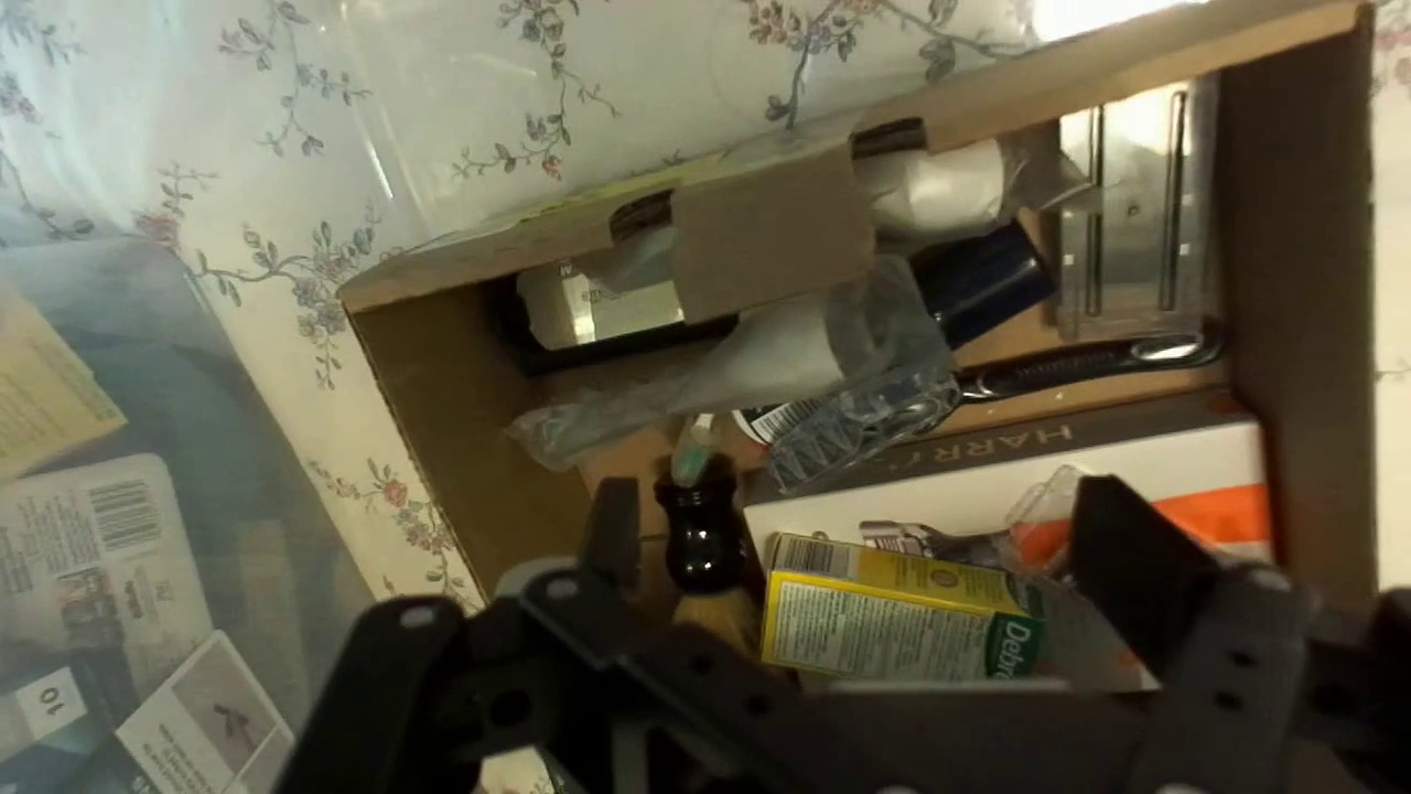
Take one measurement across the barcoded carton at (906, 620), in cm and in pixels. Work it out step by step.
Real size ≈ 10.6 cm
Edge pixels: (766, 596), (1041, 643)
Size in pixels = sqrt((1041 - 766)^2 + (643 - 596)^2) = 279 px
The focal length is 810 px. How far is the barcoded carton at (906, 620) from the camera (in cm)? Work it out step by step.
Distance = focal length * real size / size in pixels = 810 * 10.6 / 279 = 30.8 cm
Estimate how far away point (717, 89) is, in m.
0.30
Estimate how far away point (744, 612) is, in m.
0.35
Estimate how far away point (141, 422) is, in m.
0.33
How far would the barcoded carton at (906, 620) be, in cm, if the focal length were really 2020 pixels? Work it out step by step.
Distance = focal length * real size / size in pixels = 2020 * 10.6 / 279 = 76.7 cm
